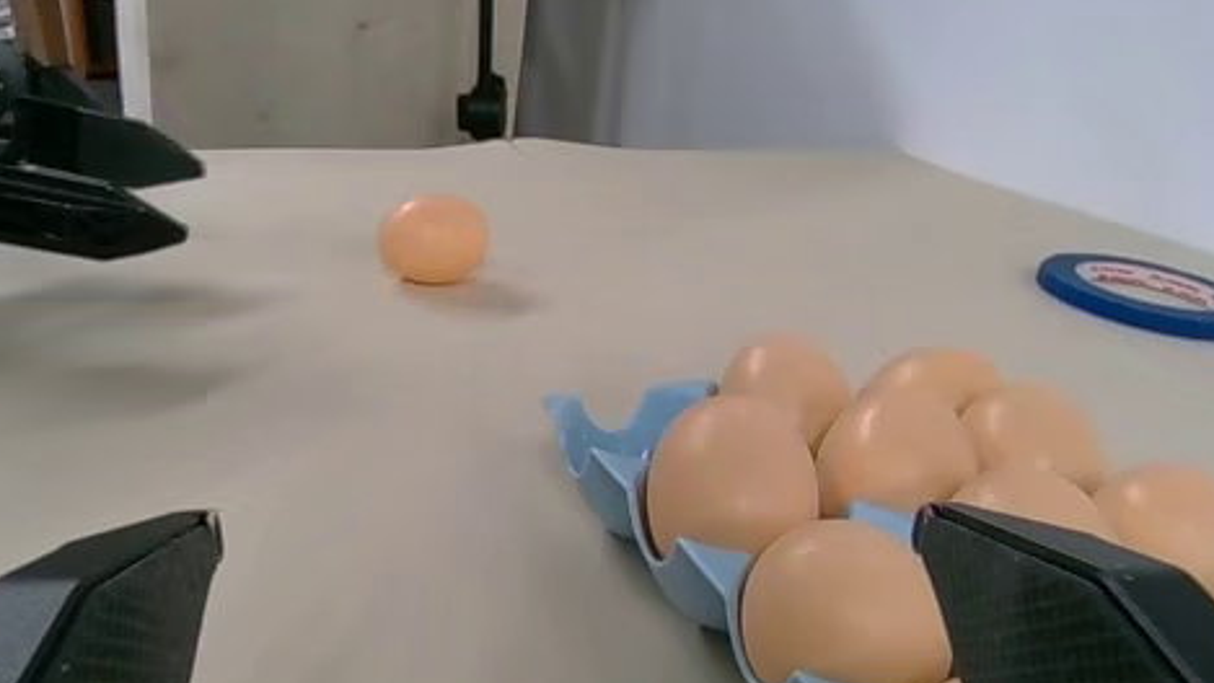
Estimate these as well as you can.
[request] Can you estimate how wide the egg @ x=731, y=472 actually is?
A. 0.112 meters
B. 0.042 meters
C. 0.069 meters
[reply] B.
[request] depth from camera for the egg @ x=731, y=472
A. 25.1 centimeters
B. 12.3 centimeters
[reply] A.
